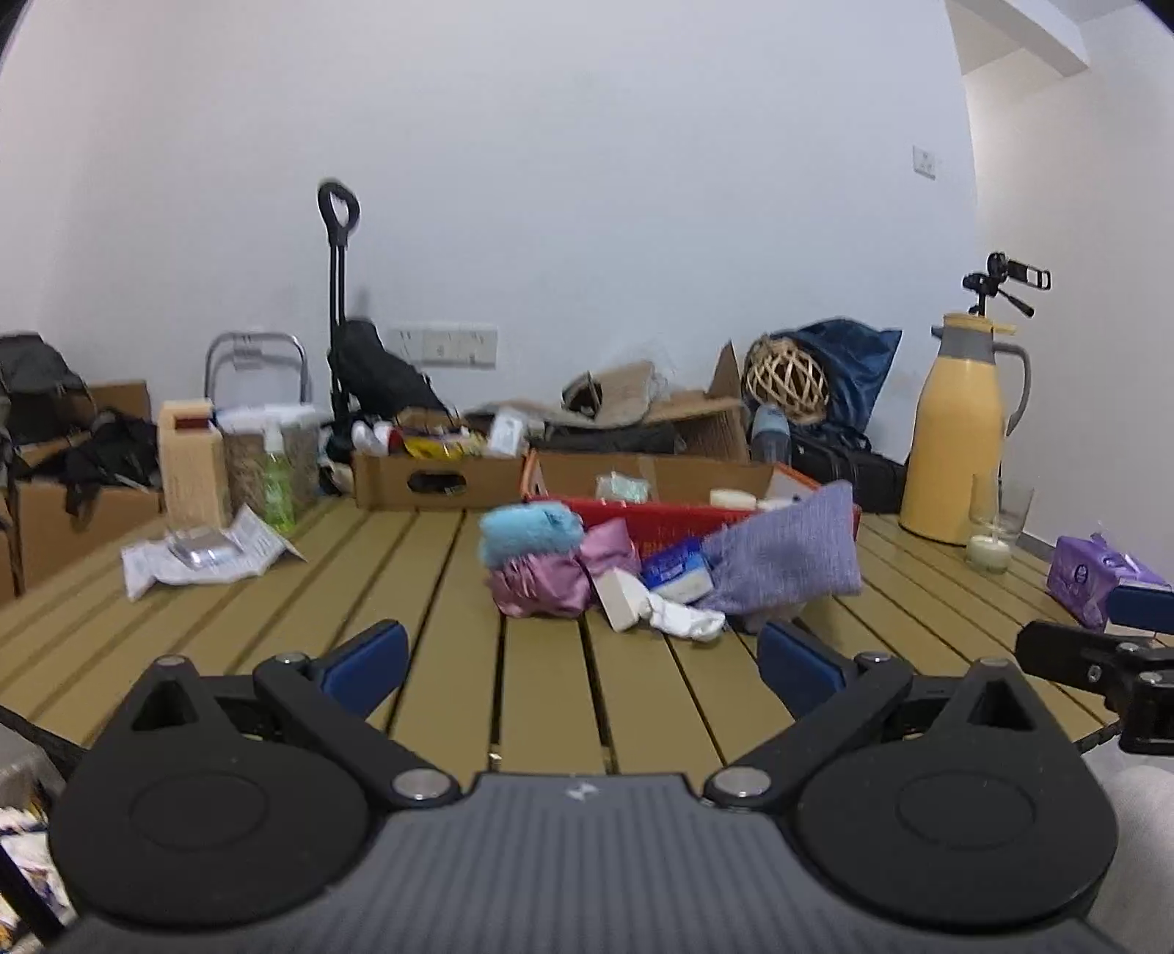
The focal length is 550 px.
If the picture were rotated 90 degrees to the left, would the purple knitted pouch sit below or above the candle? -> Below
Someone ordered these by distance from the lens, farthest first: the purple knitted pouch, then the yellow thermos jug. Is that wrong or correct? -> Wrong
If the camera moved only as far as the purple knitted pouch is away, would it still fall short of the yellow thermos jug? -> Yes
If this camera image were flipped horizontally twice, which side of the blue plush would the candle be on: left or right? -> Right
